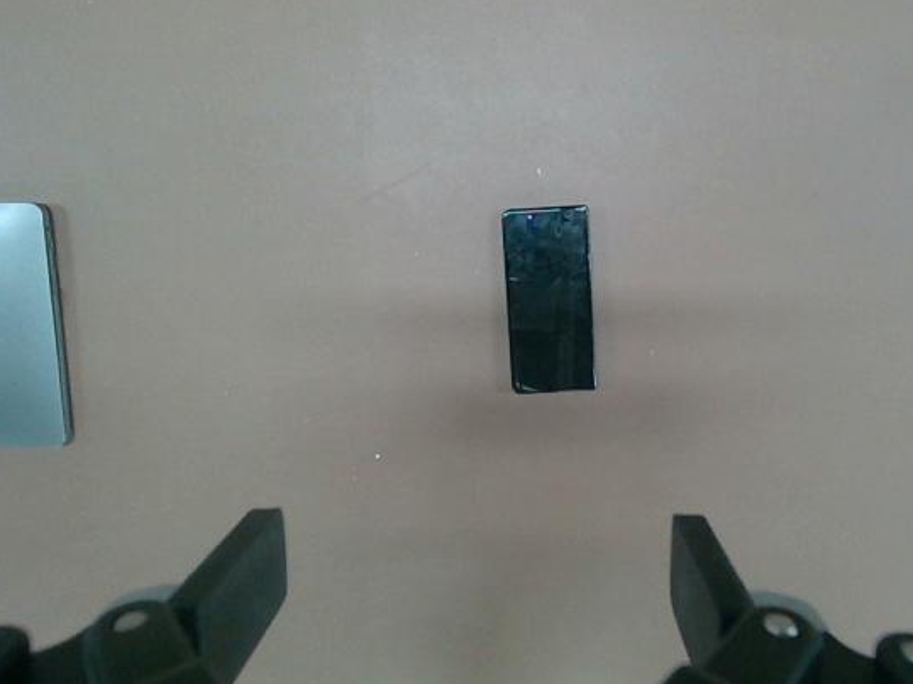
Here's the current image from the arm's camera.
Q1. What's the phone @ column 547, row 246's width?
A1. about 7.0 centimetres

